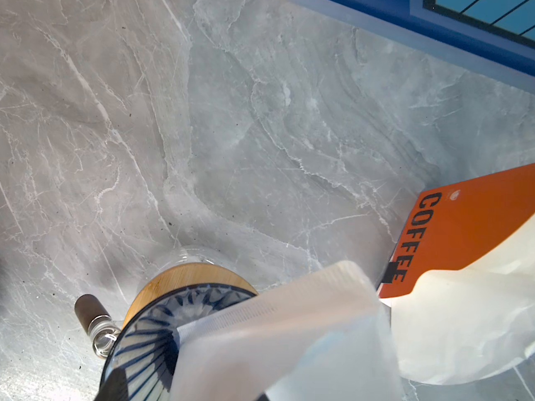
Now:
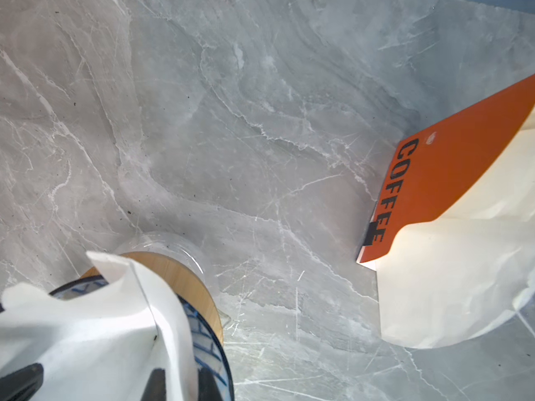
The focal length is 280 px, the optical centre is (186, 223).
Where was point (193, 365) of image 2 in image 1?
moved
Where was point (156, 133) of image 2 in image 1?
[203, 153]
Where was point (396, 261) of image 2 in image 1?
[413, 301]
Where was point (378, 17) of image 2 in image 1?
[411, 79]
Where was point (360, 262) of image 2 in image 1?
[379, 297]
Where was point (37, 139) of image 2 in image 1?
[91, 143]
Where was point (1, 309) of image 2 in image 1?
moved
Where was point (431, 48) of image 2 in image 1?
[455, 113]
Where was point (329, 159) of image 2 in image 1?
[358, 199]
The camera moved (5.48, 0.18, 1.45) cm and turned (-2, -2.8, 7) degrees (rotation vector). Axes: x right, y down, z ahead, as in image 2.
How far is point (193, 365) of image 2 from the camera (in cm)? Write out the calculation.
In image 1: it moved, so can't triangulate
Depth by eye ≈ 9.3 cm
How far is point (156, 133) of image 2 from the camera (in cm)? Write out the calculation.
In image 1: (203, 153)
Lens distortion: small
Corrected for the turn = (203, 153) rotated by (2, 2.8, -7) degrees = (208, 140)
Parallax in x = 208 − 156 = 52 px
Pixels from centre = 208 − 186 = 22 px
Depth = (focal length × move right − pixels from centre × move ahead) ÷ parallax = (280 × 5.48 − 22 × 1.45) ÷ 52 = (1534.4 − 31.9) ÷ 52 = 1502.5 ÷ 52 = 28.9 cm
